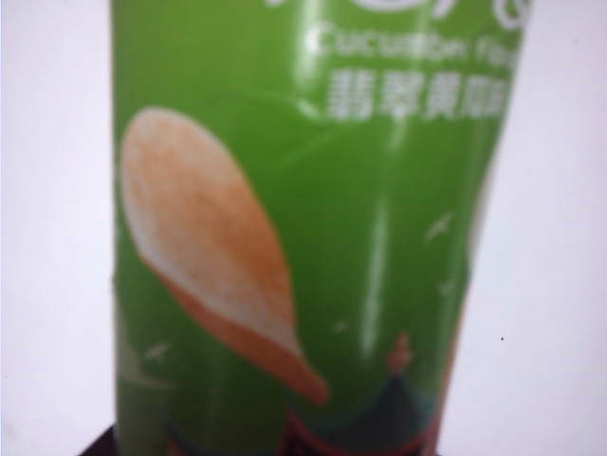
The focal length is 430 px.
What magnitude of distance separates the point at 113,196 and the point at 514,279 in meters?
0.241

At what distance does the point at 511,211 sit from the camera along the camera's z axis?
0.241 metres

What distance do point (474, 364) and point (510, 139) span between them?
0.430ft

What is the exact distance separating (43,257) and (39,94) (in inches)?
3.98

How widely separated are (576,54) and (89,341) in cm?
33.2

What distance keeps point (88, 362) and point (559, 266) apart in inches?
11.61

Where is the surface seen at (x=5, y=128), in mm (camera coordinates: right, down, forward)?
(-190, -62, 267)

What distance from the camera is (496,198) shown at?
0.790ft

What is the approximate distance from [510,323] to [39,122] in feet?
1.005

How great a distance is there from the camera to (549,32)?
0.743ft

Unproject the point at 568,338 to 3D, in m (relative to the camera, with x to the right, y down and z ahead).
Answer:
(0.148, 0.063, 0.249)

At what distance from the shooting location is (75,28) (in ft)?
0.832

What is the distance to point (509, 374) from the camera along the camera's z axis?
0.255 m

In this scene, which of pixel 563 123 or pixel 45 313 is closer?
pixel 563 123

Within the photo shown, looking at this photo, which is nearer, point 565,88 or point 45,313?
point 565,88

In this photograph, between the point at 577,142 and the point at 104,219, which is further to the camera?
the point at 104,219

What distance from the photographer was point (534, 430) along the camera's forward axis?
10.19 inches

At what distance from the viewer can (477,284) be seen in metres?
0.247

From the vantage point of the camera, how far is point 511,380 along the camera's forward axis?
25.5 centimetres

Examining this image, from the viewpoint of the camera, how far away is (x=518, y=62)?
0.229 metres

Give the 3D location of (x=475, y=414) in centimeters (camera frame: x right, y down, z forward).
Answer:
(9.9, 11.2, 26.1)
